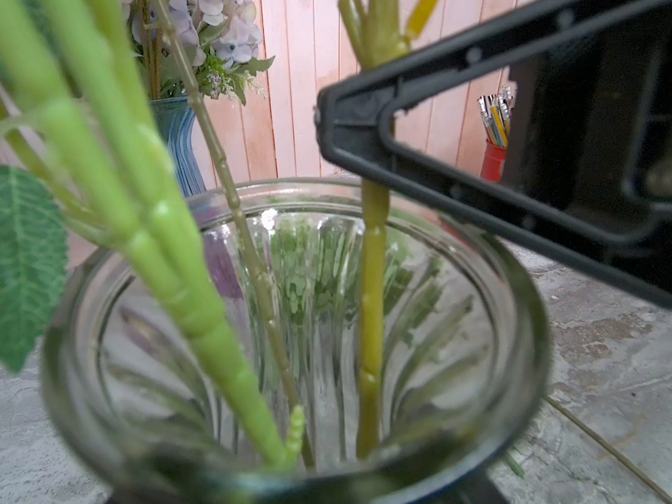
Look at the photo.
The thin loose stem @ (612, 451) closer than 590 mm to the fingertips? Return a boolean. true
